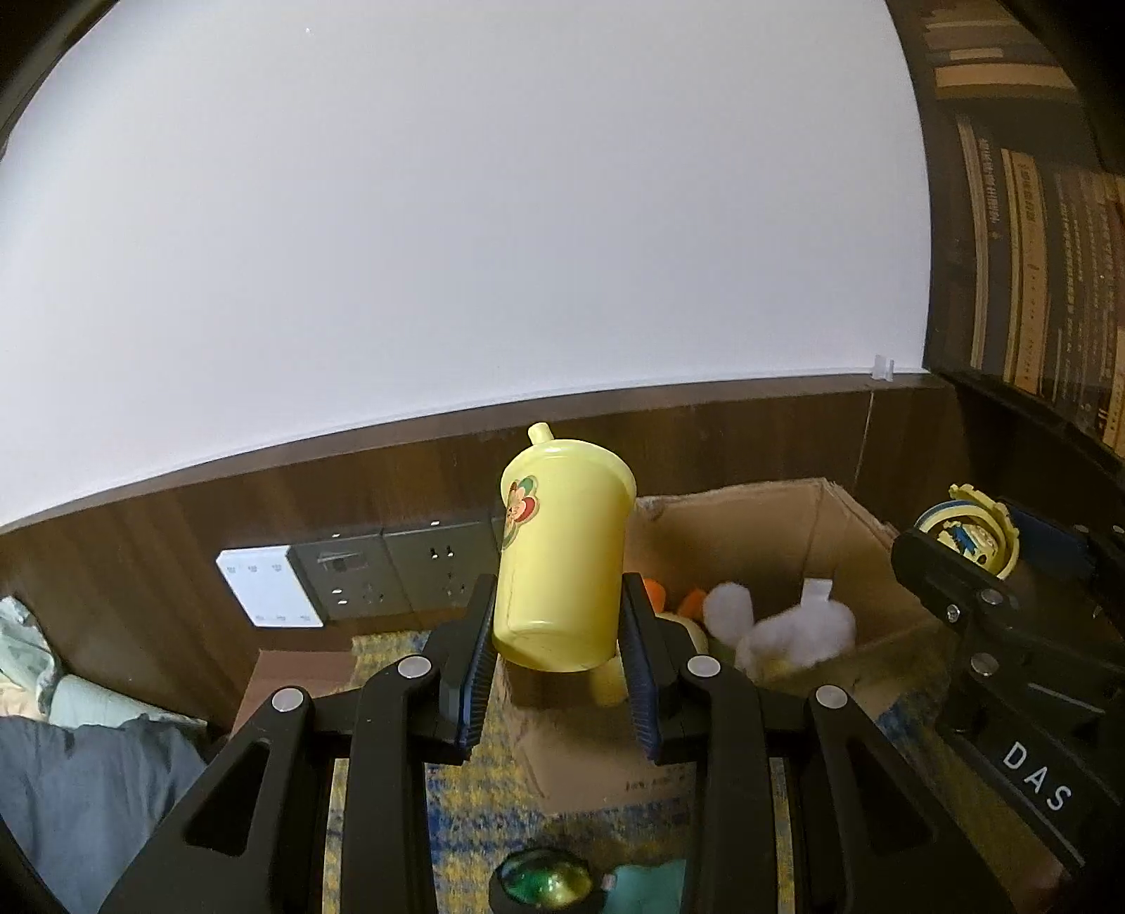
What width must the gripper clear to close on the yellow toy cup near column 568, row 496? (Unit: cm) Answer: ~3.1 cm
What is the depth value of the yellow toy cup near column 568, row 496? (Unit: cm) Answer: ~11.1 cm
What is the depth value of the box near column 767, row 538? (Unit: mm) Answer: ~292 mm
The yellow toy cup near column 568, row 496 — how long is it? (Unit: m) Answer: ~0.062 m
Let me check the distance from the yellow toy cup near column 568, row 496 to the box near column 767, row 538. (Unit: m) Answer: ~0.239 m
